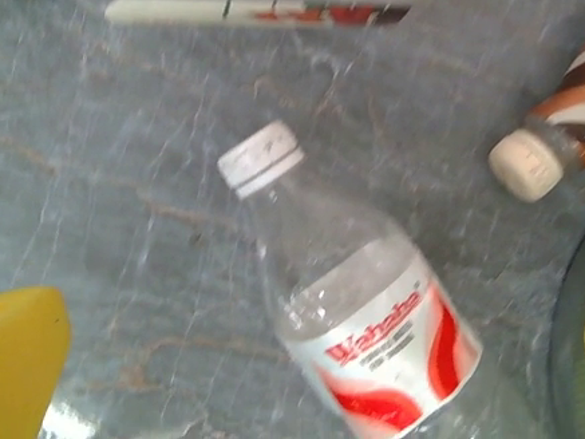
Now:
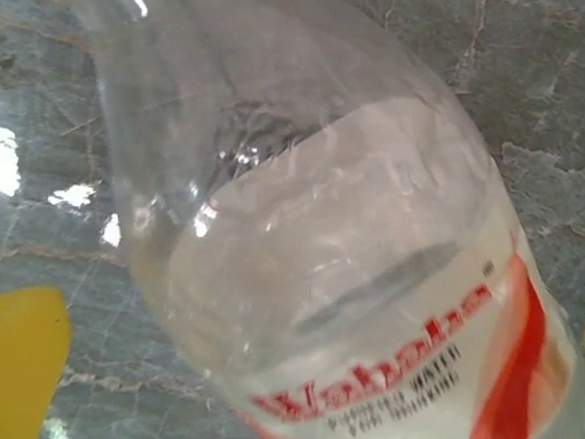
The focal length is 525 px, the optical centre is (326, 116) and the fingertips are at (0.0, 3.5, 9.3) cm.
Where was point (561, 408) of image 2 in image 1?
[476, 367]
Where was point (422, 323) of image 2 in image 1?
[392, 306]
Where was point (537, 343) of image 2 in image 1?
[452, 329]
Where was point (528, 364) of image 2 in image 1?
[449, 338]
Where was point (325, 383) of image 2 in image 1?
[357, 336]
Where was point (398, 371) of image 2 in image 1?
[386, 329]
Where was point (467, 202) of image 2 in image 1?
[403, 256]
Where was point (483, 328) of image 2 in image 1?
[421, 314]
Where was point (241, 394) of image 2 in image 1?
[321, 349]
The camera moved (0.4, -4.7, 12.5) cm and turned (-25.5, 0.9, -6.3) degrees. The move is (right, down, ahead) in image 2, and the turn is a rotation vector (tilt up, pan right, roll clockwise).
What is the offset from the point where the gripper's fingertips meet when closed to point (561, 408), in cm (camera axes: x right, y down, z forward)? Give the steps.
Match in image 1: (476, 367)
Lens distortion: small
Corrected for the turn = (476, 367) rotated by (25.5, -0.9, 6.3) degrees = (439, 129)
Parallax in y = 129 - 408 = -279 px
Pixels from centre = 129 - 116 = 13 px
Depth = (focal length * move down - pixels from centre * move ahead) / parallax = (525 * (-4.7) - 13 * 12.5) / (-279) = (-2467.5 - 162.5) / (-279) = -2630 / (-279) = 9.4 cm
Right of the camera = (x - centre x) * depth / focal length = (561 - 326) * 9.4 / 525 = 4.2 cm
Down from the camera = (y - centre y) * depth / focal length = (408 - 116) * 9.4 / 525 = 5.2 cm
Offset = (right, down, depth) - fingertips = (4.2, 5.2, 9.4) - (0.0, 3.5, 9.3) = (4.2, 1.7, 0.1) cm
Between the fingers? maybe
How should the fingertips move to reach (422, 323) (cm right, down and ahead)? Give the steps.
Match in image 1: (392, 306)
Lens distortion: small
Corrected for the turn = (392, 306) rotated by (25.5, -0.9, 6.3) degrees = (373, 70)
Parallax in y = 70 - 323 = -253 px
Pixels from centre = 70 - 116 = -46 px
Depth = (focal length * move down - pixels from centre * move ahead) / parallax = (525 * (-4.7) - (-46) * 12.5) / (-253) = (-2467.5 - (-575)) / (-253) = -1892.5 / (-253) = 7.5 cm
Right of the camera = (x - centre x) * depth / focal length = (422 - 326) * 7.5 / 525 = 1.4 cm
Down from the camera = (y - centre y) * depth / focal length = (323 - 116) * 7.5 / 525 = 3.0 cm
Offset = (right, down, depth) - fingertips = (1.4, 3.0, 7.5) - (0.0, 3.5, 9.3) = (1.4, -0.5, -1.8) cm
Between the fingers? maybe
